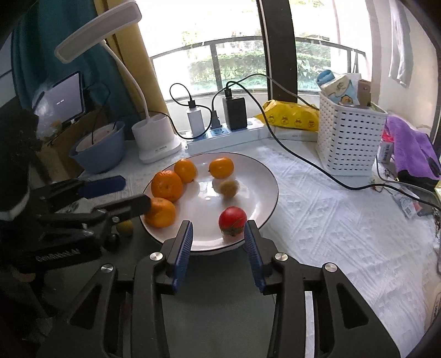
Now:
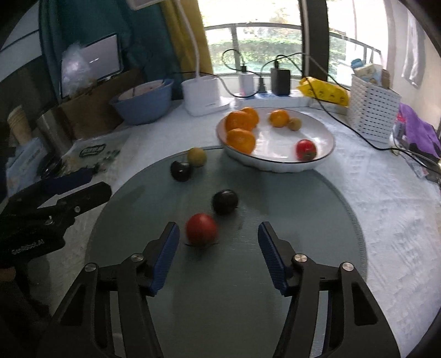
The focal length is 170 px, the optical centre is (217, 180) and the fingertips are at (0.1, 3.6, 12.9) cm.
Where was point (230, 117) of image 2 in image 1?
[155, 181]
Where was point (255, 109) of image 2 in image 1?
[193, 159]
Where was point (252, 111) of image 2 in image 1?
[188, 164]
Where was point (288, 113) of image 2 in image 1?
[232, 160]
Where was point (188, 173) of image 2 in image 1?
[116, 245]
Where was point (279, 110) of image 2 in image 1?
[221, 158]
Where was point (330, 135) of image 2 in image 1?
[277, 189]
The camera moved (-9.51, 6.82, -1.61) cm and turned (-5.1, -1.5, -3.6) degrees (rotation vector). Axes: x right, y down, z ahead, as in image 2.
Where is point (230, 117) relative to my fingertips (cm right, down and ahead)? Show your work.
Match in image 1: (155, 181)
Lens distortion: small
Corrected for the turn = (155, 181) rotated by (5.1, 1.5, 3.6) degrees = (160, 162)
Parallax in x = 160 - 230 = -70 px
Pixels from centre = 160 - 217 = -57 px
Depth = (focal length × move right - pixels from centre × move ahead) / parallax = (170 × (-9.51) - (-57) × (-1.61)) / (-70) = (-1616.7 - 91.77) / (-70) = -1708.47 / (-70) = 24.4 cm
Right of the camera ≈ 1.9 cm
Down from the camera ≈ -9.5 cm
Offset = (right, down, depth) - fingertips = (1.9, -9.5, 24.4) - (0.1, 3.6, 12.9) = (1.8, -13.1, 11.5) cm
Between the fingers? no
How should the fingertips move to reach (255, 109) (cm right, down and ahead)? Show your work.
Match in image 1: (193, 159)
Lens distortion: small
Corrected for the turn = (193, 159) rotated by (5.1, 1.5, 3.6) degrees = (199, 142)
Parallax in x = 199 - 255 = -56 px
Pixels from centre = 199 - 217 = -18 px
Depth = (focal length × move right - pixels from centre × move ahead) / parallax = (170 × (-9.51) - (-18) × (-1.61)) / (-56) = (-1616.7 - 28.98) / (-56) = -1645.68 / (-56) = 29.4 cm
Right of the camera ≈ 7.0 cm
Down from the camera ≈ -13.3 cm
Offset = (right, down, depth) - fingertips = (7.0, -13.3, 29.4) - (0.1, 3.6, 12.9) = (6.9, -16.9, 16.5) cm
Between the fingers? no
